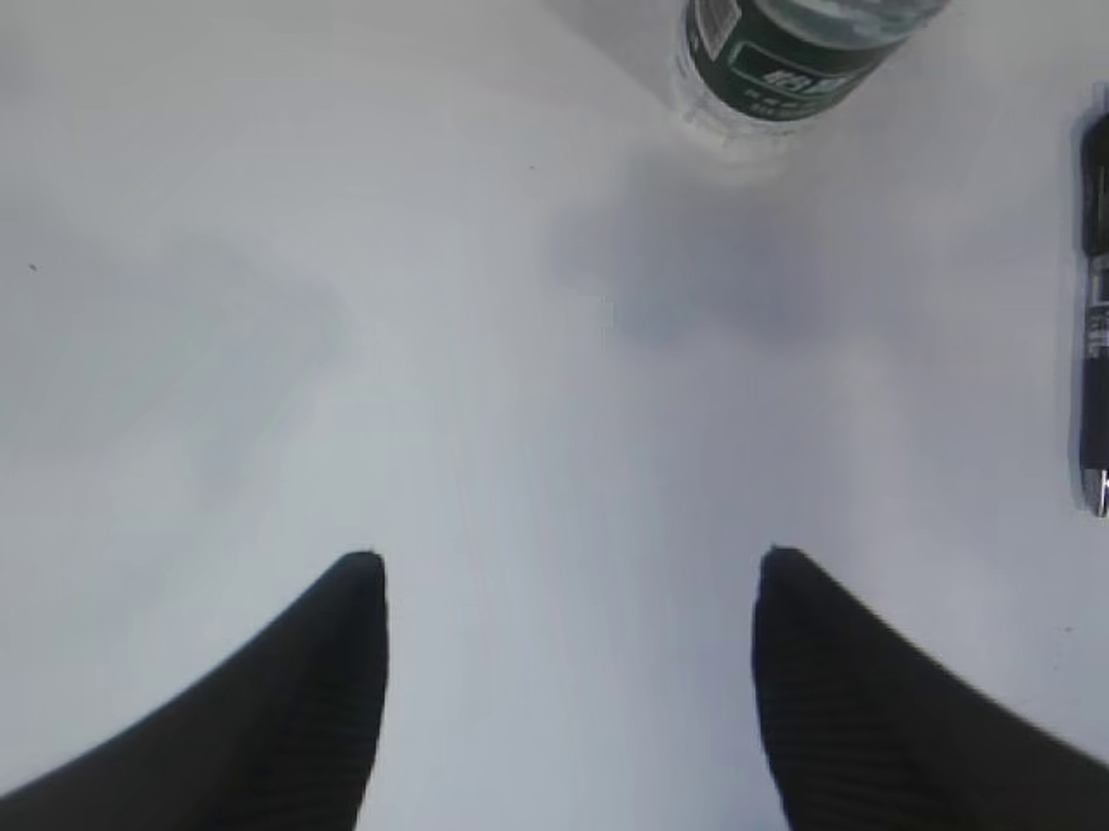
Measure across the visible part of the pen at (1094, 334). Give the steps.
Actual size ~ 12.6 cm
Edges: (1094, 125), (1094, 509)
Apparent size = 509 - 125 = 384 px
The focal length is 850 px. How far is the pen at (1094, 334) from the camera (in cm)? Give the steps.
Depth = focal length * actual size / apparent size = 850 * 12.6 / 384 = 27.9 cm
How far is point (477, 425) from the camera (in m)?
0.272
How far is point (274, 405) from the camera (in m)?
0.268
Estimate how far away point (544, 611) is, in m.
0.273
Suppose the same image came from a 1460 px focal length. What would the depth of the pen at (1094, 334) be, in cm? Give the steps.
Depth = focal length * actual size / apparent size = 1460 * 12.6 / 384 = 47.9 cm
